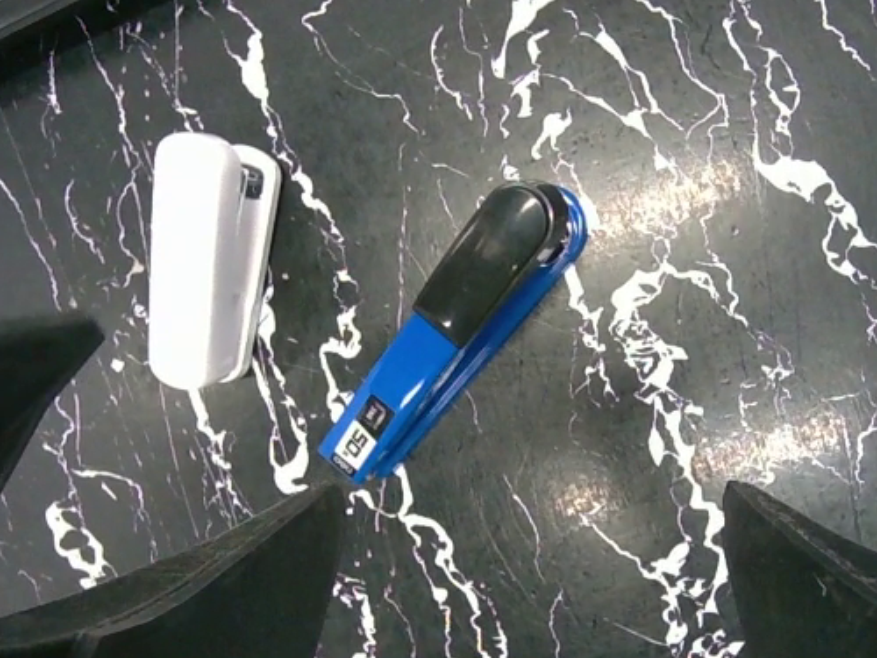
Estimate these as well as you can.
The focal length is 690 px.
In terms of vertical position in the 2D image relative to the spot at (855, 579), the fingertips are further up.
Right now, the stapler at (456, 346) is 0.124m from the gripper tips.
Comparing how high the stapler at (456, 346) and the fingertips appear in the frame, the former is higher.
